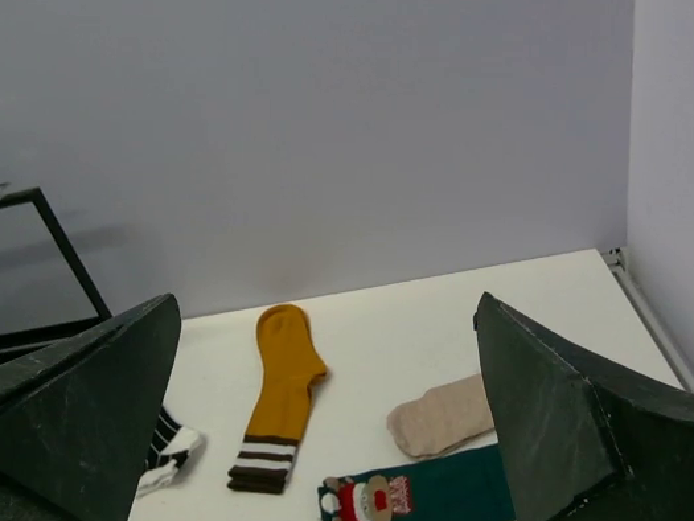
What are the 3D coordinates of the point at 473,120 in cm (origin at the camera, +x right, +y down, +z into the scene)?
(16.7, -18.3, 67.7)

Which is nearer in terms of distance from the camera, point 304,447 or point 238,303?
point 304,447

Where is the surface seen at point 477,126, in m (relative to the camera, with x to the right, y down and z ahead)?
(0.173, -0.178, 0.682)

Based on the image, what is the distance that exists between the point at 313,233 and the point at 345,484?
365 millimetres

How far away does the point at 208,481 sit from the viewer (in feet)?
2.07

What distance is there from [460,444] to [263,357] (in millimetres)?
318

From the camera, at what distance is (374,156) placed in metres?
0.71

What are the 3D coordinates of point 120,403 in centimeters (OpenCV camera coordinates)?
(-4.9, 3.1, 11.2)

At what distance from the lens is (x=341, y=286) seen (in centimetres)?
85.2

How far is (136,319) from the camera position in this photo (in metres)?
0.12

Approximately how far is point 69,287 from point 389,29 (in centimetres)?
60.1

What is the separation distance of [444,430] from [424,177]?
0.34 metres

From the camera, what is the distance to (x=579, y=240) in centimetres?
78.0

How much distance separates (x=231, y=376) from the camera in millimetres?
767

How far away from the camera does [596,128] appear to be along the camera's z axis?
0.68 m

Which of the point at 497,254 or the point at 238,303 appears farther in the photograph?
the point at 238,303

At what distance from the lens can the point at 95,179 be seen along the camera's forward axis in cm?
75.8

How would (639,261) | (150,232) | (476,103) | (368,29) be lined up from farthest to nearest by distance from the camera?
(150,232) > (639,261) > (476,103) > (368,29)

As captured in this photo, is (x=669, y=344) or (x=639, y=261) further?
(x=639, y=261)

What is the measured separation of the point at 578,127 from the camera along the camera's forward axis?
0.68 meters

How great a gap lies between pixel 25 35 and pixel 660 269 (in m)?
0.87

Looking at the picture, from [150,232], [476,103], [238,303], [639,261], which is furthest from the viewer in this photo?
[238,303]

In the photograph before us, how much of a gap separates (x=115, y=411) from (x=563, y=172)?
71.6 centimetres
